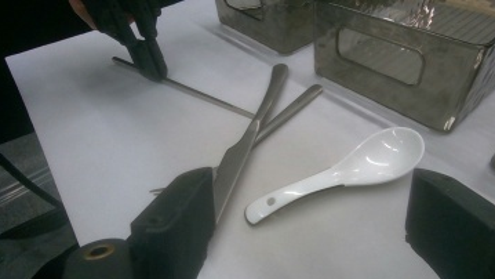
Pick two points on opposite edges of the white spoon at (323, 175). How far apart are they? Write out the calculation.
Actual size ≈ 12.3 cm
Edge pixels: (259, 197), (423, 143)
Apparent size = √((423 - 259)² + (197 - 143)²) = 173 px
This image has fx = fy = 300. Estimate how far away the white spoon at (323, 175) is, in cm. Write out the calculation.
Depth = focal length · actual size / apparent size = 300 · 12.3 / 173 = 21.3 cm
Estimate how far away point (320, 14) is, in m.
0.267
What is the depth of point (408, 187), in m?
0.214
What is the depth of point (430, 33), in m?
0.203
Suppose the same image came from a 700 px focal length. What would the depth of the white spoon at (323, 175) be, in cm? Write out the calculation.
Depth = focal length · actual size / apparent size = 700 · 12.3 / 173 = 49.8 cm
